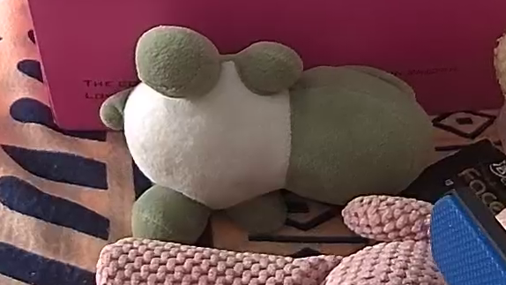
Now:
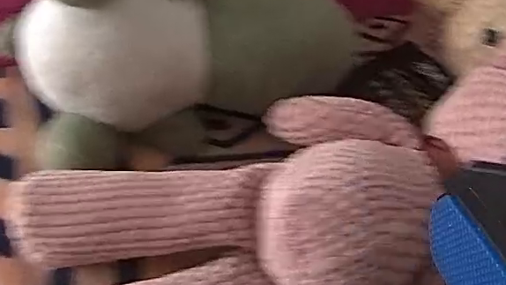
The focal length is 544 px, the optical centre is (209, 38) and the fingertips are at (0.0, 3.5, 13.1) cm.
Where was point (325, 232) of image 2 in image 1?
out of view
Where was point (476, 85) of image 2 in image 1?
out of view
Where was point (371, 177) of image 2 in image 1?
[415, 282]
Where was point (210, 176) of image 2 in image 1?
[276, 261]
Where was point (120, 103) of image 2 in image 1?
[206, 185]
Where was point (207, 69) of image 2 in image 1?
[288, 162]
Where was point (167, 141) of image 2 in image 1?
[248, 220]
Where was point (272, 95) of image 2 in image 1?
[346, 192]
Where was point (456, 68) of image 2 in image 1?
out of view
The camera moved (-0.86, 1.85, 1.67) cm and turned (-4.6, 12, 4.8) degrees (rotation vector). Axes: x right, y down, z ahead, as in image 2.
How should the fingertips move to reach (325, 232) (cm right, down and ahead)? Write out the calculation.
Same point in image 1: out of view, so can't triangulate
Depth ≈ 13.6 cm
Right of the camera ≈ 3.1 cm
Down from the camera ≈ 5.1 cm
From the fingertips = (right, down, depth) - fingertips = (3.1, 5.1, 13.6) - (0.0, 3.5, 13.1) = (3.1, 1.6, 0.5) cm
Between the fingers? maybe
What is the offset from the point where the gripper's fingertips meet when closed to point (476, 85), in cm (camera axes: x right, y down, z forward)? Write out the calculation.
Same point in image 1: out of view, so can't triangulate
Depth ≈ 16.7 cm
Right of the camera ≈ 9.0 cm
Down from the camera ≈ 1.6 cm
From the fingertips = (right, down, depth) - fingertips = (9.0, 1.6, 16.7) - (0.0, 3.5, 13.1) = (9.0, -1.9, 3.6) cm
Between the fingers? no
